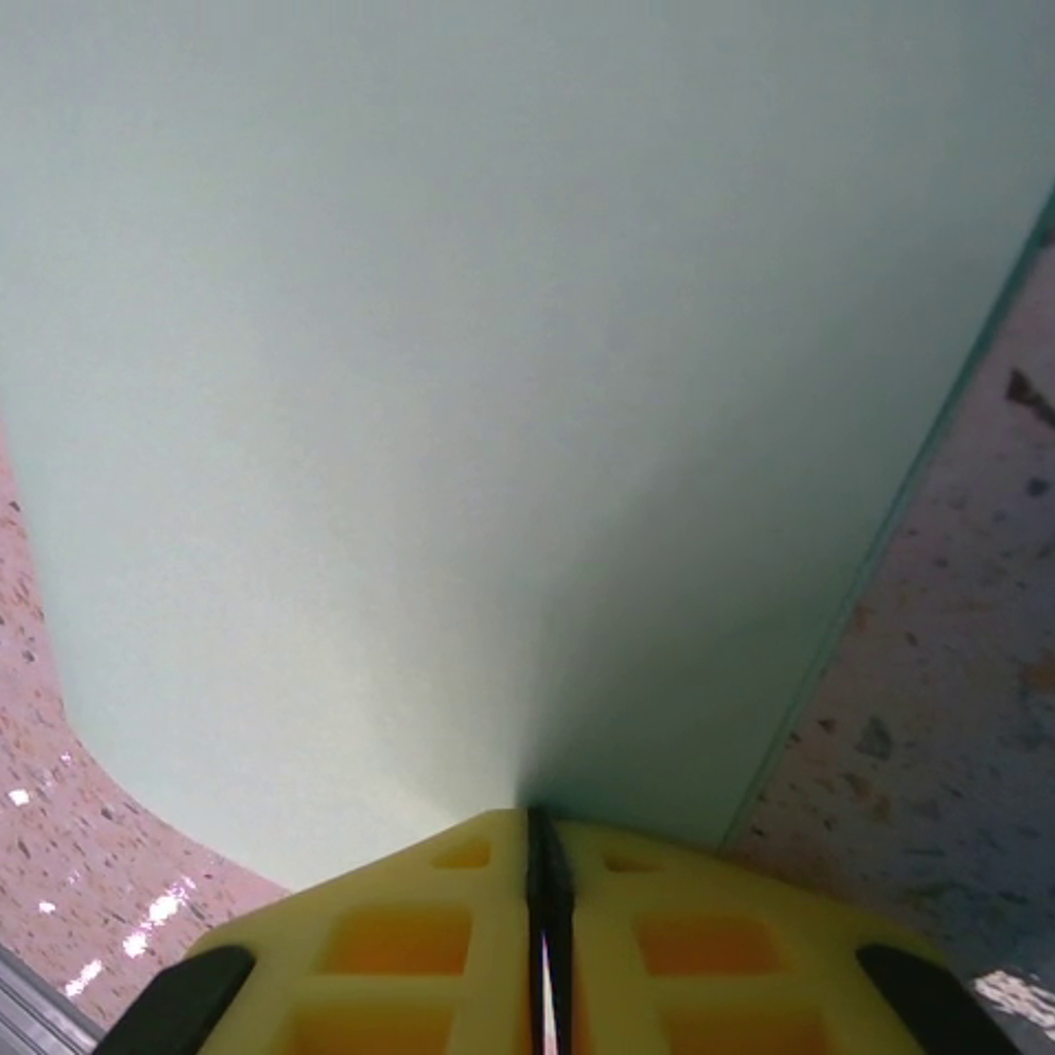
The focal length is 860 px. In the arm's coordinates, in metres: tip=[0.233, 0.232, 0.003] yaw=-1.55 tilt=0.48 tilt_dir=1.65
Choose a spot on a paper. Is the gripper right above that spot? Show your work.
Paper: pixel (495, 398)
Going straight down, the gripper lands at: (554, 855)
Error right in the picture: about -0.004 m
Error up in the picture: about 0.051 m
Picture right, in the arm's axes = (cos(yaw), sin(yaw)) = (cos(-1.55), sin(-1.55)) = (0.021, -1.000)
Picture up, in the arm's axes = (-sin(yaw), cos(yaw)) = (1.000, 0.021)
Move = error right * picture right + error up * picture up = -0.004 * (0.021, -1.000) + 0.051 * (1.000, 0.021) = (0.051, 0.005) m
Goal = tip + move = (0.233, 0.232) + (0.051, 0.005) = (0.284, 0.237) m
Length of the move = sqrt(0.051^2 + 0.005^2) = 0.051 m
Lined up (within 0.02 m)? 0.051 >= 0.02, so no
